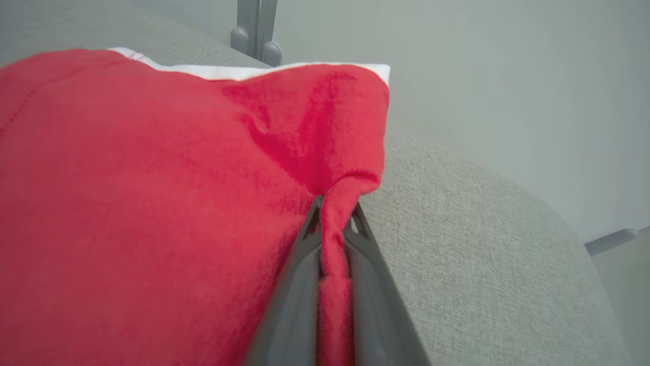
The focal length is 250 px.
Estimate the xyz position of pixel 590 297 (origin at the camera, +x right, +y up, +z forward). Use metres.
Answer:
(0.245, -0.106, 0.216)

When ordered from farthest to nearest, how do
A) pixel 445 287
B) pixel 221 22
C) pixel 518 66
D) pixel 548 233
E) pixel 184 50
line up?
1. pixel 221 22
2. pixel 518 66
3. pixel 548 233
4. pixel 184 50
5. pixel 445 287

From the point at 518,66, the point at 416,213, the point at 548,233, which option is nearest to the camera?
the point at 416,213

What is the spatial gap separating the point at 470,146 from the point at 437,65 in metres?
0.203

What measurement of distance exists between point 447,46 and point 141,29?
1.430 ft

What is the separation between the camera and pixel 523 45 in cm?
38.9

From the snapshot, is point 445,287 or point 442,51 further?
point 442,51

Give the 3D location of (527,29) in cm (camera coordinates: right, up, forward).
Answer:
(31.7, 23.6, 37.3)

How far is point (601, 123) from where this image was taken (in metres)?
0.434

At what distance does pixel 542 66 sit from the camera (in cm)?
40.2

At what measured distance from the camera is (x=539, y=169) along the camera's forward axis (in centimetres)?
54.0

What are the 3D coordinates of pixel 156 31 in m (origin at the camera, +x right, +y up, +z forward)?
(-0.155, 0.139, 0.226)

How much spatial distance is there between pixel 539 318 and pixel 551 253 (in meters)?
0.083

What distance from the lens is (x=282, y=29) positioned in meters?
0.473

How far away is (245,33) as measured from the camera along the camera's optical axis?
48.7 cm

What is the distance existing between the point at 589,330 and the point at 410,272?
17.9 centimetres

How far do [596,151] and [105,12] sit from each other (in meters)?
0.791

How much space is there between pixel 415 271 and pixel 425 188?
8.1 cm

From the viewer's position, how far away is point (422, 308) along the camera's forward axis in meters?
0.148

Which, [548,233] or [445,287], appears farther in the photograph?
[548,233]

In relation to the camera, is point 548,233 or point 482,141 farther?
point 482,141

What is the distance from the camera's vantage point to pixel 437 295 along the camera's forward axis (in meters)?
0.157

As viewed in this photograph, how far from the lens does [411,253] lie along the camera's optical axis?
16.9 centimetres
